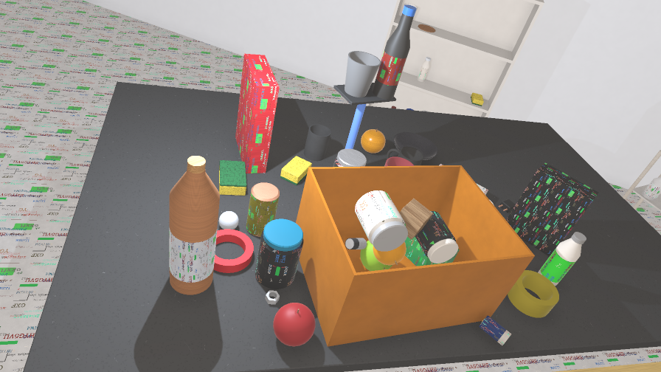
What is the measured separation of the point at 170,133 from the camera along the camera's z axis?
4.422 feet

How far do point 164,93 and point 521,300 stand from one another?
1236 mm

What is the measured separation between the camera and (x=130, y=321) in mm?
862

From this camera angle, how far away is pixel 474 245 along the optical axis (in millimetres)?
1086

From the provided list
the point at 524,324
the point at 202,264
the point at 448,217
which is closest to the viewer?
the point at 202,264

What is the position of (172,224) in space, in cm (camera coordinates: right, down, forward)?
(-28.6, 7.0, 82.8)

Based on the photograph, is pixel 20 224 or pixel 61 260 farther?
pixel 20 224

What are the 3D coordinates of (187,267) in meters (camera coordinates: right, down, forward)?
(-0.278, 0.158, 0.881)

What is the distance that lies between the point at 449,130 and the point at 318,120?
523mm

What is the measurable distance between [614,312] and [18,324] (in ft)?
6.515

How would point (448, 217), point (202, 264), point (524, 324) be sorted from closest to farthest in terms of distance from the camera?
point (202, 264)
point (524, 324)
point (448, 217)

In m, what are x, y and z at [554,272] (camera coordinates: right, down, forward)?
(0.572, 0.221, 1.164)

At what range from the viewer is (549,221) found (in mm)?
1244

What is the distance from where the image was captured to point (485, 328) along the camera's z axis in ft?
3.310

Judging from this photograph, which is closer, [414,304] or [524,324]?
[414,304]

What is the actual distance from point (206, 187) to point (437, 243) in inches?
20.41

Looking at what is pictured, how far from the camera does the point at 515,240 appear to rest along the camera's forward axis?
3.160 ft

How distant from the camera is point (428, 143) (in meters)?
1.584

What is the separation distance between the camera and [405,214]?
991 millimetres

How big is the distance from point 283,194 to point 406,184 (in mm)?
340

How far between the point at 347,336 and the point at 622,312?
76.1 centimetres

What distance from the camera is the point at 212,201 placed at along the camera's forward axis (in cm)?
81.0
